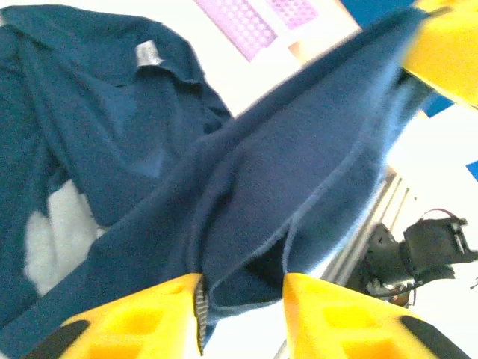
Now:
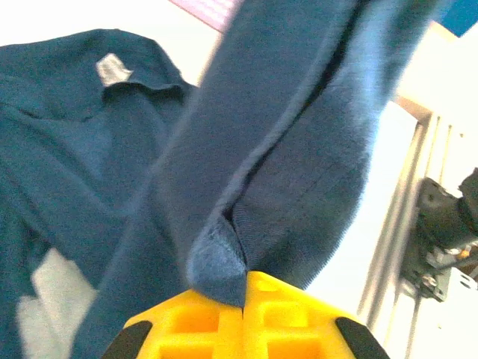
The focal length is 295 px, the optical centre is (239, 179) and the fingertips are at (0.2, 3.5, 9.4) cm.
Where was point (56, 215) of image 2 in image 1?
[81, 154]
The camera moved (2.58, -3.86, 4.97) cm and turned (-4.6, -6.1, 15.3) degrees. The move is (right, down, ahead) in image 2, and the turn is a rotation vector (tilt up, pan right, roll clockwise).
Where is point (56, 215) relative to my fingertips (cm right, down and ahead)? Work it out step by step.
Same point in image 1: (81, 154)
Lens distortion: small
Corrected for the turn = (81, 154) rotated by (4.6, 6.1, -15.3) degrees = (115, 169)
Parallax in x = 115 - 56 = 59 px
Pixels from centre = 115 - 239 = -124 px
Depth = (focal length * move right - pixels from centre * move ahead) / parallax = (295 * 2.58 - (-124) * 4.97) / 59 = (761.1 - (-616.28)) / 59 = 1377.38 / 59 = 23.3 cm
Right of the camera ≈ -14.6 cm
Down from the camera ≈ 2.9 cm
From the fingertips = (right, down, depth) - fingertips = (-14.6, 2.9, 23.3) - (0.2, 3.5, 9.4) = (-14.8, -0.6, 13.9) cm
Between the fingers? no
